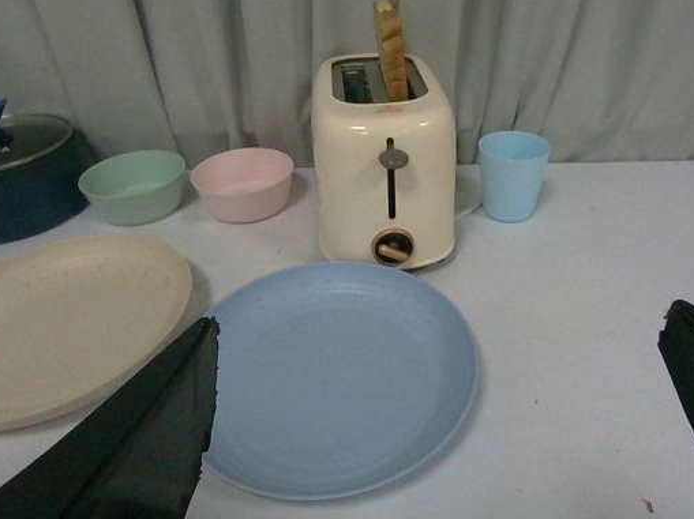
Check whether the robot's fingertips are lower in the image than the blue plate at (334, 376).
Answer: no
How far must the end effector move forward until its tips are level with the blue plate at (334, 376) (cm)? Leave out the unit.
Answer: 21.6
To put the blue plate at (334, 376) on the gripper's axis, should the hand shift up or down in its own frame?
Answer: down
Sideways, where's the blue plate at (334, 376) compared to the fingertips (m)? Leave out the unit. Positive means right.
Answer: -0.039
